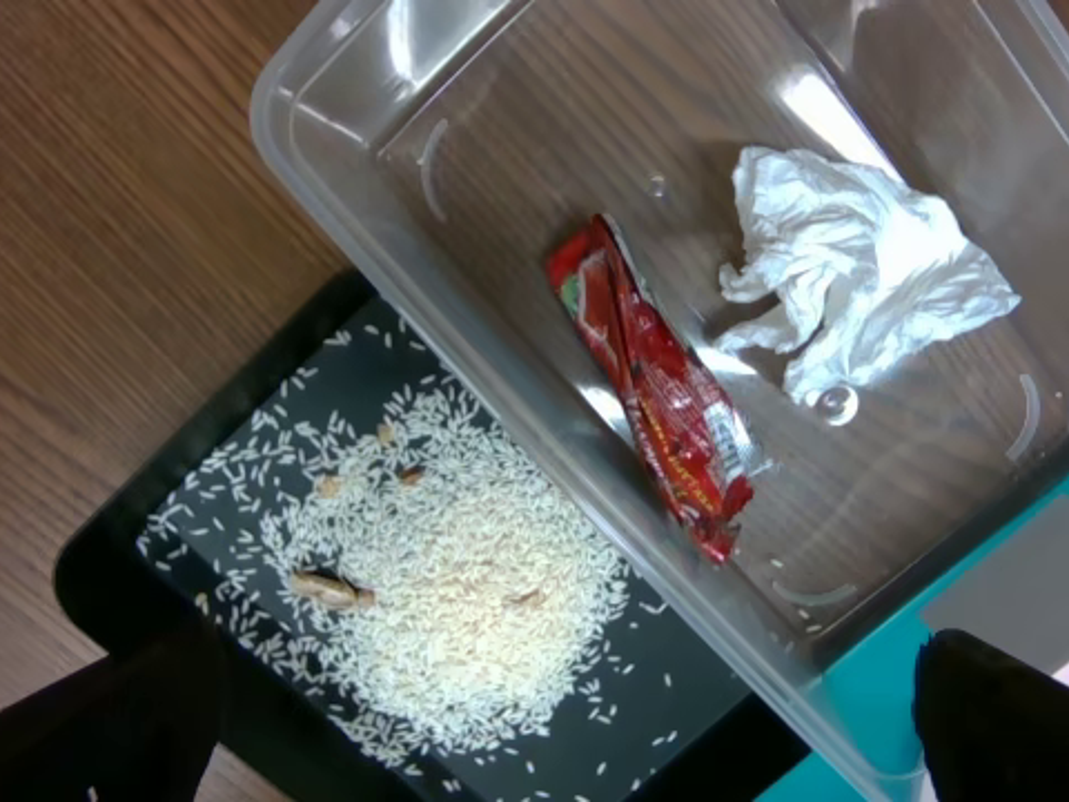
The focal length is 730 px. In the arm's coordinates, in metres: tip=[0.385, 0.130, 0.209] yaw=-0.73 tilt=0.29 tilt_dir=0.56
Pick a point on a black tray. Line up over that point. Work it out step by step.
Black tray: at (722, 765)
Going straight down, the gripper lands at: (540, 443)
Gap right in the image ≈ 0.087 m
Gap up in the image ≈ -0.172 m
Image right, in the arm's axes = (cos(yaw), sin(yaw)) = (cos(-0.73), sin(-0.73)) = (0.745, -0.667)
Image up, in the arm's axes = (-sin(yaw), cos(yaw)) = (0.667, 0.745)
Move = gap right · image right + gap up · image up = 0.087 · (0.745, -0.667) + (-0.172) · (0.667, 0.745) = (-0.050, -0.186) m
Target = tip + move = (0.385, 0.130) + (-0.050, -0.186) = (0.335, -0.056) m
Length of the move = √((-0.050)² + (-0.186)²) = 0.193 m
Lined up already (within 0.02 m)? 0.193 ≥ 0.02, so no
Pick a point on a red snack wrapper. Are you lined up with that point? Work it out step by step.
Red snack wrapper: at (689, 426)
Going straight down, the gripper lands at: (540, 443)
Gap right in the image ≈ 0.060 m
Gap up in the image ≈ -0.009 m, after correcting for the viewing angle (in raw pixels, the point is above the landing spot)
Image right, in the arm's axes = (cos(yaw), sin(yaw)) = (cos(-0.73), sin(-0.73)) = (0.745, -0.667)
Image up, in the arm's axes = (-sin(yaw), cos(yaw)) = (0.667, 0.745)
Move = gap right · image right + gap up · image up = 0.060 · (0.745, -0.667) + (-0.009) · (0.667, 0.745) = (0.039, -0.047) m
Target = tip + move = (0.385, 0.130) + (0.039, -0.047) = (0.424, 0.083) m
Length of the move = √(0.039² + (-0.047)²) = 0.061 m
Lined up (within 0.02 m)? 0.061 ≥ 0.02, so no
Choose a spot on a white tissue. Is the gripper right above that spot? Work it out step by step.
White tissue: at (871, 268)
Going straight down, the gripper lands at: (540, 443)
Gap right in the image ≈ 0.113 m
Gap up in the image ≈ 0.053 m
Image right, in the arm's axes = (cos(yaw), sin(yaw)) = (cos(-0.73), sin(-0.73)) = (0.745, -0.667)
Image up, in the arm's axes = (-sin(yaw), cos(yaw)) = (0.667, 0.745)
Move = gap right · image right + gap up · image up = 0.113 · (0.745, -0.667) + 0.053 · (0.667, 0.745) = (0.120, -0.036) m
Target = tip + move = (0.385, 0.130) + (0.120, -0.036) = (0.505, 0.094) m
Length of the move = √(0.120² + (-0.036)²) = 0.125 m
Lined up (within 0.02 m)? 0.125 ≥ 0.02, so no
